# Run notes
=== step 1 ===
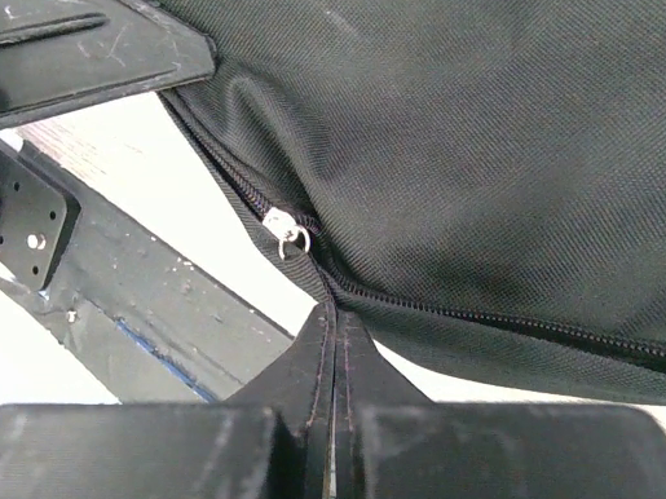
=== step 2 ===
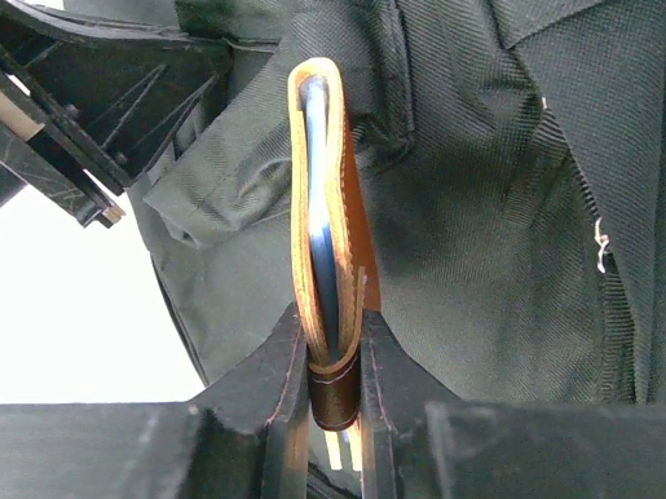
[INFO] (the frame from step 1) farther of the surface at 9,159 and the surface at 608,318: the surface at 9,159
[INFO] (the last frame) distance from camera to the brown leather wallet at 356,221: 12.9cm
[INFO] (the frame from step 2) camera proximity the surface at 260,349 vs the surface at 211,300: the surface at 260,349
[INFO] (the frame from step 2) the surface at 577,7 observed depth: 12.6cm
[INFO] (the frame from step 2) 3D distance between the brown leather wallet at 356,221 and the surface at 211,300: 20.0cm
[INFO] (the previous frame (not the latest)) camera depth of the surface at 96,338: 31.6cm
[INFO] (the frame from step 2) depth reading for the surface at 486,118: 15.3cm
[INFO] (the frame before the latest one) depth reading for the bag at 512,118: 15.6cm
